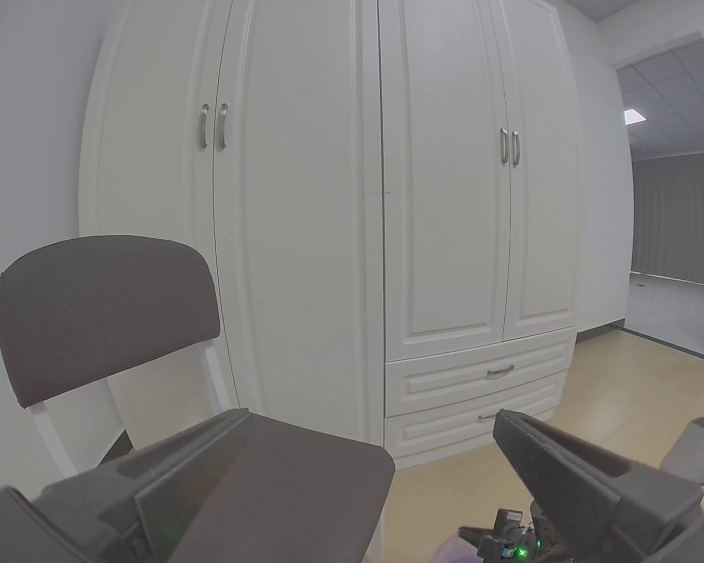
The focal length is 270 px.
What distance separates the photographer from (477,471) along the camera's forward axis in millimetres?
727

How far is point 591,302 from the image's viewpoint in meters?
1.516

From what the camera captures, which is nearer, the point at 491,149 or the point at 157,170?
the point at 157,170

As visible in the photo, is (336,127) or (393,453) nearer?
(336,127)

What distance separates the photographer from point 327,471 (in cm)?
34.6

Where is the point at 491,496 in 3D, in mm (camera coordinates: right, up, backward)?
(424, -676, -617)

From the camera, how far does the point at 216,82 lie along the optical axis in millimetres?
513

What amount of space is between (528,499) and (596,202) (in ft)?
6.153

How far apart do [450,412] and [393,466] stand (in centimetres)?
50.4

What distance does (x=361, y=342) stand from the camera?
0.679m

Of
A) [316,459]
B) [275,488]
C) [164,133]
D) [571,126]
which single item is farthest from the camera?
[571,126]

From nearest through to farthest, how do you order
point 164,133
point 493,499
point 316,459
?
point 316,459
point 164,133
point 493,499

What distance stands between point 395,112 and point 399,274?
0.417m

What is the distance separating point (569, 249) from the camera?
2.498 ft

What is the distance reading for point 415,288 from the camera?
2.235ft

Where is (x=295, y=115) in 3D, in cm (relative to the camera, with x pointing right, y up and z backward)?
(-13.8, 39.3, -56.2)

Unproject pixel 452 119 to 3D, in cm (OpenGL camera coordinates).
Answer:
(26.6, 44.1, -62.1)

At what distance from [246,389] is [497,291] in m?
0.764

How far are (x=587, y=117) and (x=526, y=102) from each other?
1337 millimetres

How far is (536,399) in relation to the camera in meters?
0.843

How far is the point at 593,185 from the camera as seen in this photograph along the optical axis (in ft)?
4.389

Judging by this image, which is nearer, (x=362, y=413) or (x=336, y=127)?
(x=336, y=127)

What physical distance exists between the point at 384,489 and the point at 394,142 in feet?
2.332
